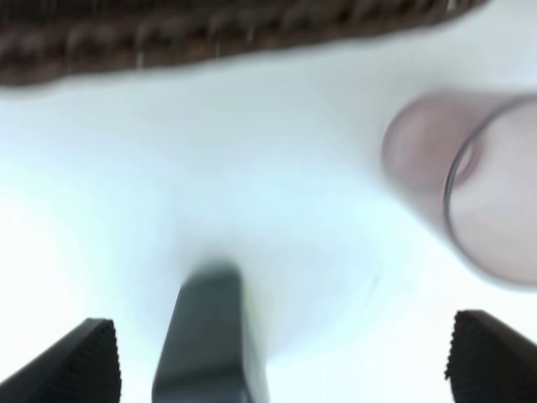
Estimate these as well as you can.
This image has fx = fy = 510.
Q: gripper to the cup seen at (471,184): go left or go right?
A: Right
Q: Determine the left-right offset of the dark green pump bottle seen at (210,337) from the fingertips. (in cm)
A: Left 2.7cm
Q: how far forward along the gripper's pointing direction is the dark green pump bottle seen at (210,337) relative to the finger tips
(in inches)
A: 2.3in
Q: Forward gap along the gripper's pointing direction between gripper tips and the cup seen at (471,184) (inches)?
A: 5.5in
